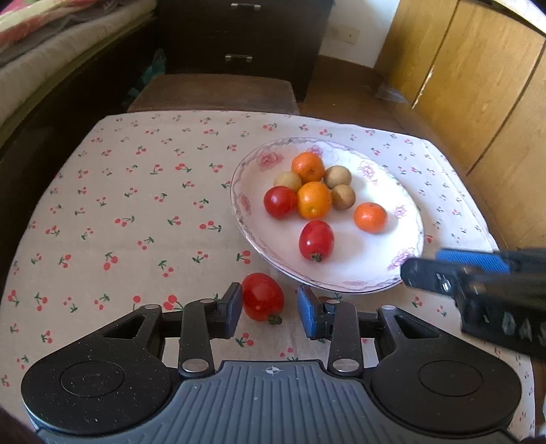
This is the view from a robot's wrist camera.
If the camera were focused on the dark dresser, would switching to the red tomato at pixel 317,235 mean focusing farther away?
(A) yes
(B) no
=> B
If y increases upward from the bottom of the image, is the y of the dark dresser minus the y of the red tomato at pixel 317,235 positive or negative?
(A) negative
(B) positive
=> B
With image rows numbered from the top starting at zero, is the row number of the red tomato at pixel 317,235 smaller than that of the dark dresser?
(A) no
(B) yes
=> A
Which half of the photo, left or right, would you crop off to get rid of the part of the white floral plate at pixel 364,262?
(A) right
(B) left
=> A
